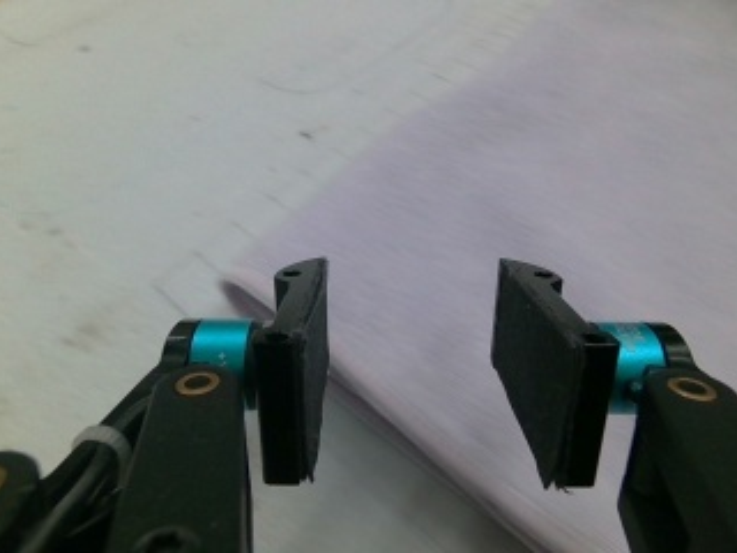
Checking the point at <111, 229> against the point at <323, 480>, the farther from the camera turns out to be the point at <111, 229>.
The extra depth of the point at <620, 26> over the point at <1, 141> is 60 millimetres.
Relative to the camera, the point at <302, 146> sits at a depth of 229 millimetres.
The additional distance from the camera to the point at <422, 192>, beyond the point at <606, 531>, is 77 millimetres.
